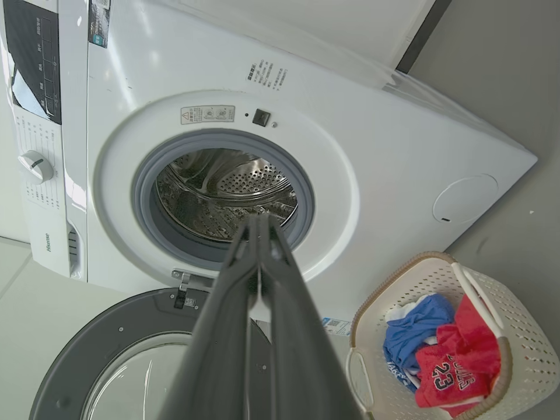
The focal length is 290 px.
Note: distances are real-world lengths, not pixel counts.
pixel <549, 360> to pixel <461, 59> dist - 70 cm
which farther pixel <296, 179> vs pixel <247, 114> - pixel <296, 179>
measured depth of pixel <203, 84> - 38 cm
